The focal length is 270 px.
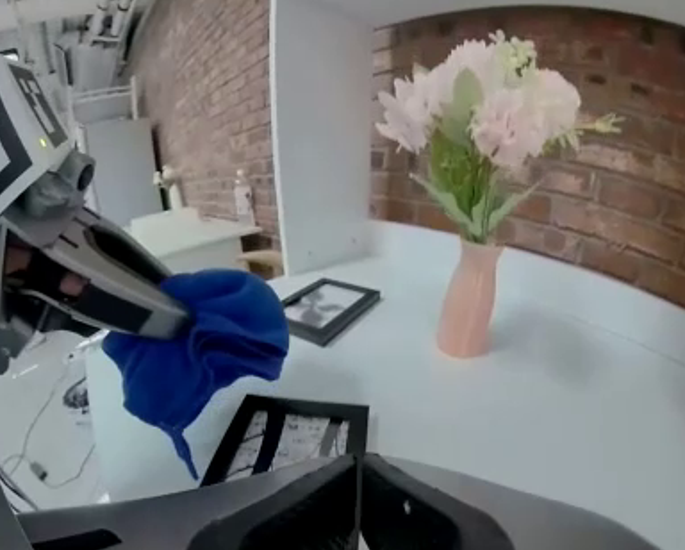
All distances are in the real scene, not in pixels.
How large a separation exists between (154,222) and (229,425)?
1468 mm

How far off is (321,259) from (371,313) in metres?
0.227

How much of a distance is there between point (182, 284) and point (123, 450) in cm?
16.2

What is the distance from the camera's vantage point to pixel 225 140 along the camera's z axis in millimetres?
1151

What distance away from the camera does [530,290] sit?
41.4cm

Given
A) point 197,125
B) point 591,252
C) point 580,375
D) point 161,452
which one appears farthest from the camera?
point 197,125

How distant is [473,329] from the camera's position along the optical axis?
0.875ft

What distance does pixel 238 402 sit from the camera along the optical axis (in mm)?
227

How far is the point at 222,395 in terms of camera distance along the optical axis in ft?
0.772

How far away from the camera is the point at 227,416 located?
0.690 feet

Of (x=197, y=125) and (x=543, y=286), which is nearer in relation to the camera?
(x=543, y=286)

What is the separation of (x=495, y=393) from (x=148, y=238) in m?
1.340

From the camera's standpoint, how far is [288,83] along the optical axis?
1.354 ft

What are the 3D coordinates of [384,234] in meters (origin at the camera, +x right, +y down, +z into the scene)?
(0.094, -0.093, 0.616)

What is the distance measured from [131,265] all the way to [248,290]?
3.77 inches

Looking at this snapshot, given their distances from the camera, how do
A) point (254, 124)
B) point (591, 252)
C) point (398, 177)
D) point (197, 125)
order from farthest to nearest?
point (197, 125) → point (254, 124) → point (398, 177) → point (591, 252)

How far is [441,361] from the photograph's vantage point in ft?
0.912

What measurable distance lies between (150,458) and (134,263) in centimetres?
15.8

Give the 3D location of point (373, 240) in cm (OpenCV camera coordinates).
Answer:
(7.3, -8.3, 64.0)

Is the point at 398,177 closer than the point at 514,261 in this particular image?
No

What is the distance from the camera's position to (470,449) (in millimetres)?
172

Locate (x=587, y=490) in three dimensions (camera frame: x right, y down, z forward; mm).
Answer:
(191, 156, 117)

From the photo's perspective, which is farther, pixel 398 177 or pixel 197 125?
pixel 197 125
